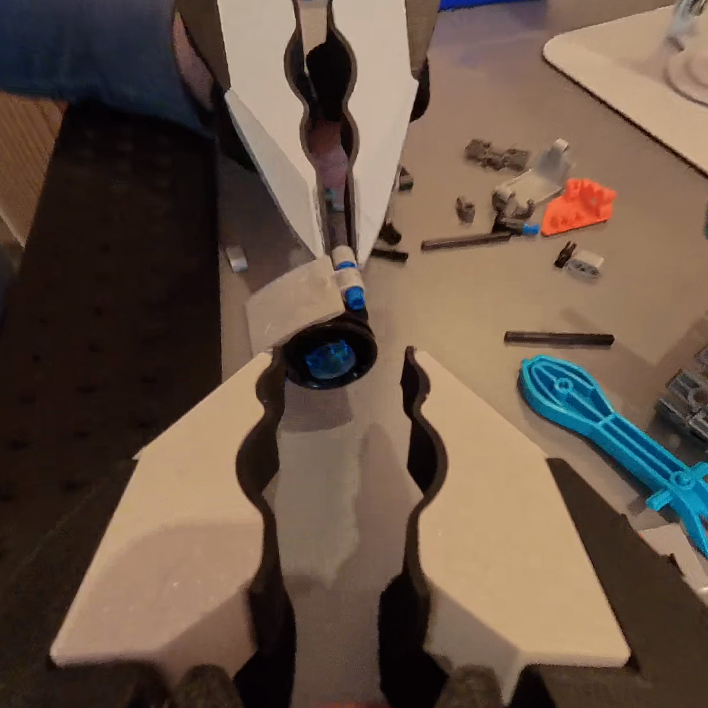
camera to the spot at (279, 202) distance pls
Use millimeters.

Roughly 171 millimeters.

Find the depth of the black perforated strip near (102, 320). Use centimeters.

23.1 centimeters.

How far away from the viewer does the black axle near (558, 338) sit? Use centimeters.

Close to 23.4 centimeters.

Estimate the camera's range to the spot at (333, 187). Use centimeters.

28.0 centimeters from the camera.

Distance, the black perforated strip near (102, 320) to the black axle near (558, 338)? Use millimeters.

Close to 204 millimeters.

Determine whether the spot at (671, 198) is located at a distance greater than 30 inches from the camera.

No.

